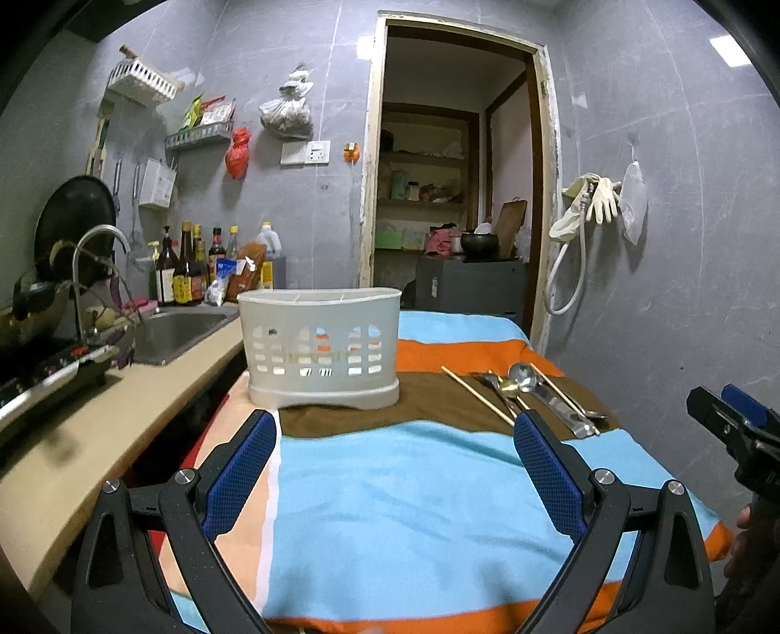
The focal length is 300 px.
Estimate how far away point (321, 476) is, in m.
0.22
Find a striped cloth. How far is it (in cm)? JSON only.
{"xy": [415, 487], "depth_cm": 21.2}
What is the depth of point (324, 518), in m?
0.18
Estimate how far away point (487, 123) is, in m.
1.84
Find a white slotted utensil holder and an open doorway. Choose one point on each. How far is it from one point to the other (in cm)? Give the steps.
White slotted utensil holder: pixel (321, 353), depth ~ 30.9 cm
Open doorway: pixel (453, 219), depth ~ 224.3 cm
Offset in the image plane ~ 106.0 cm
Depth offset = 224.3 - 30.9 = 193.4 cm
Total distance = sqrt(offset in the image plane**2 + depth offset**2) = sqrt(106.0**2 + 193.4**2) = 220.5 cm
